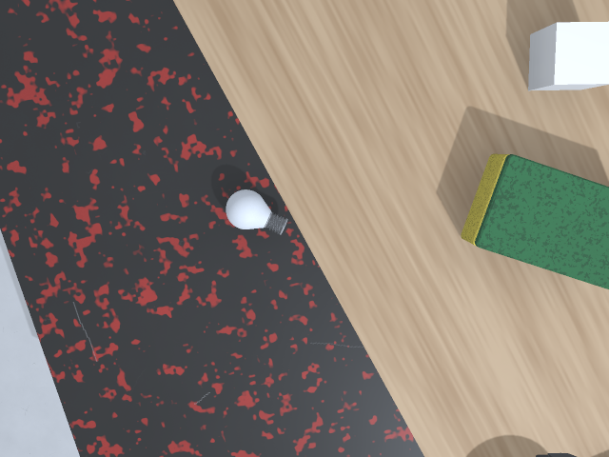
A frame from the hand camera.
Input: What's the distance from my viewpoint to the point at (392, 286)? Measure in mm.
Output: 385 mm from the camera.
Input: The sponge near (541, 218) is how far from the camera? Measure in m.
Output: Close to 0.346 m.
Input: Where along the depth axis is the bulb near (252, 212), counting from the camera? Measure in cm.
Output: Around 35.0 cm.
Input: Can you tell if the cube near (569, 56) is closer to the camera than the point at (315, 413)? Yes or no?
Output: Yes
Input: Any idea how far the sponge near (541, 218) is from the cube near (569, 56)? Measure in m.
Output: I'd say 0.097 m.
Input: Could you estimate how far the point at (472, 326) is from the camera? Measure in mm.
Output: It's roughly 392 mm from the lens.
